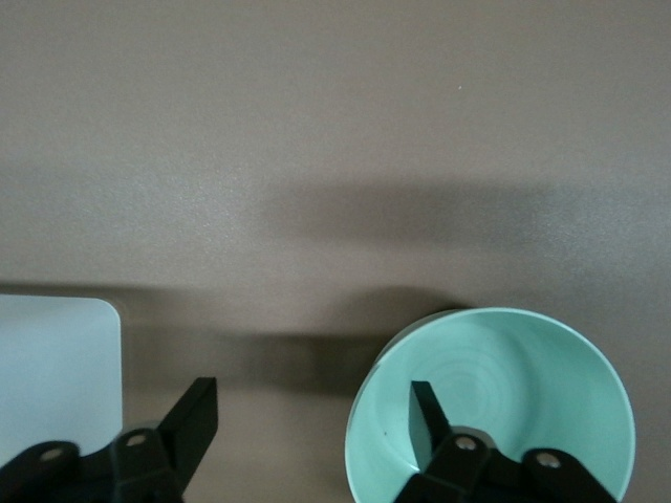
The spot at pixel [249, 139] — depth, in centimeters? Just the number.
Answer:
20.1
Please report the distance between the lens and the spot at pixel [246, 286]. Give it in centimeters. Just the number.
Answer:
20.8
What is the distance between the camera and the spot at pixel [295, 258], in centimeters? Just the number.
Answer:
20.7
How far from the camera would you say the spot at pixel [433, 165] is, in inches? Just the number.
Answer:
8.0
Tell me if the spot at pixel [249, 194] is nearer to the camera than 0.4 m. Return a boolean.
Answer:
True
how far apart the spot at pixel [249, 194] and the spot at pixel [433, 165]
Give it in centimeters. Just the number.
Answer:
9.3
